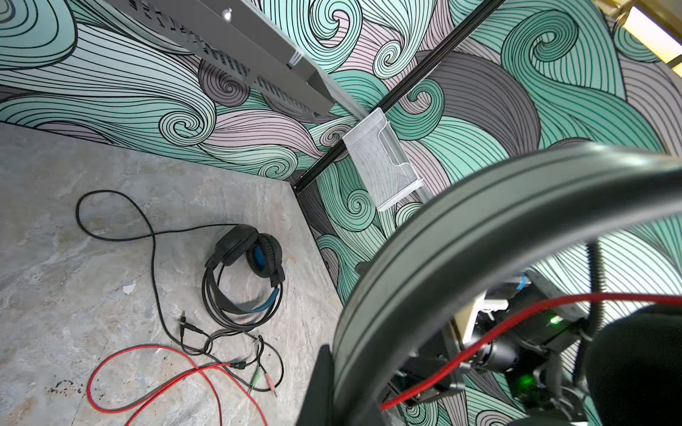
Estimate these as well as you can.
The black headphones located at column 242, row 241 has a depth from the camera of 532 millimeters.
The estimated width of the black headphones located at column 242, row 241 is 181 millimeters.
